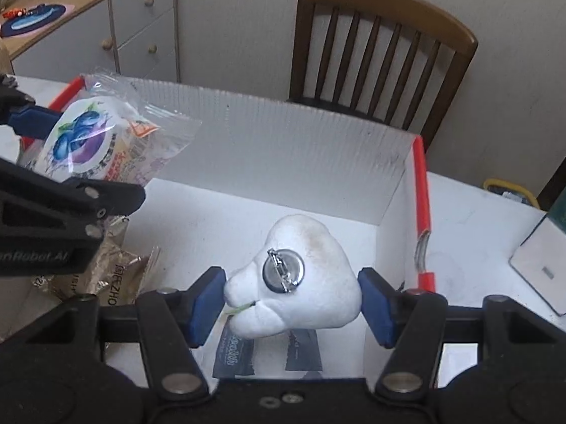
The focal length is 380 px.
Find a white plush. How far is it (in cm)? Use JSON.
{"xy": [325, 299], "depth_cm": 12.9}
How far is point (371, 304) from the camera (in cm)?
12.0
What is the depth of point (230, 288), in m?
0.140
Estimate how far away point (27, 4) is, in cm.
58.7
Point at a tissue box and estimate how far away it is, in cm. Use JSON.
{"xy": [565, 271], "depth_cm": 26.8}
